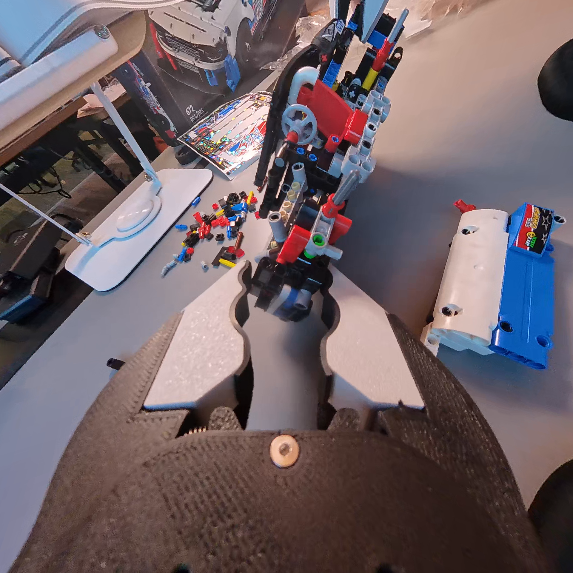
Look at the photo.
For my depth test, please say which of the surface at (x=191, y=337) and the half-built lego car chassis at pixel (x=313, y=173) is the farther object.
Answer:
Of the surface at (x=191, y=337) and the half-built lego car chassis at pixel (x=313, y=173), the camera is farther from the half-built lego car chassis at pixel (x=313, y=173).
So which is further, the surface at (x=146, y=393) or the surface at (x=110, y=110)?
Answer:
Out of the surface at (x=146, y=393) and the surface at (x=110, y=110), the one further from the camera is the surface at (x=110, y=110).
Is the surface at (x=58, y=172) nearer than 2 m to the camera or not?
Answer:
Nope.
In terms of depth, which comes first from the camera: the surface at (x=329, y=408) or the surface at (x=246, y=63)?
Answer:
When the surface at (x=329, y=408) and the surface at (x=246, y=63) are compared by distance to the camera, the closer is the surface at (x=329, y=408).
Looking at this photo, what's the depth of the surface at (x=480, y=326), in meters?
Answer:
The surface at (x=480, y=326) appears at a camera distance of 0.120 m.
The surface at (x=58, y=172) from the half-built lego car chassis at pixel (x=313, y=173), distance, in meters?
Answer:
The straight-line distance between the surface at (x=58, y=172) and the half-built lego car chassis at pixel (x=313, y=173) is 4.649 m.
